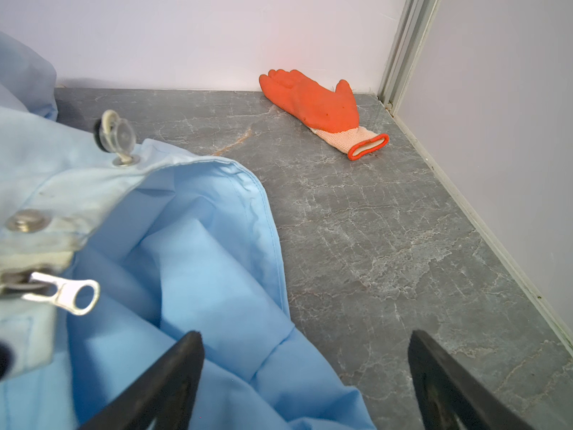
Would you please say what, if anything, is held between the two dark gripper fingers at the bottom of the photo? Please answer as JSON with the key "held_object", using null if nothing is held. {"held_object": null}
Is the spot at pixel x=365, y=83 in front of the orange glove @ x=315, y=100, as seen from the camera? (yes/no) no
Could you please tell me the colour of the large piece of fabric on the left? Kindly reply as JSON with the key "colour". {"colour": "light blue"}
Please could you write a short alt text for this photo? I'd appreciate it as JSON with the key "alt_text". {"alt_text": "A garment with metal snaps and a zip pull lies on a grey surface, with a glove near the far wall and dark gripper fingers in the foreground."}
